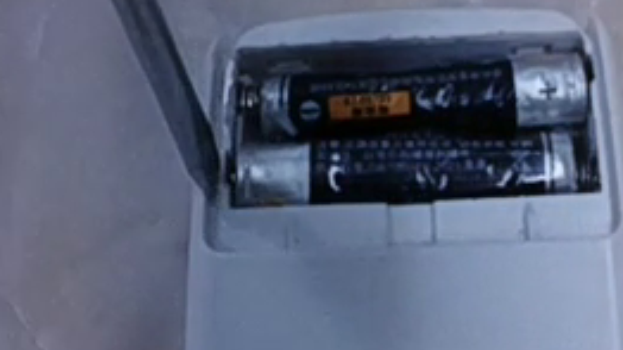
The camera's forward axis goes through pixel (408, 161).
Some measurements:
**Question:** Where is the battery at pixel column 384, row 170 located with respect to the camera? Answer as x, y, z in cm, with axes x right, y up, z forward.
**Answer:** [-0.3, -0.1, 10.2]

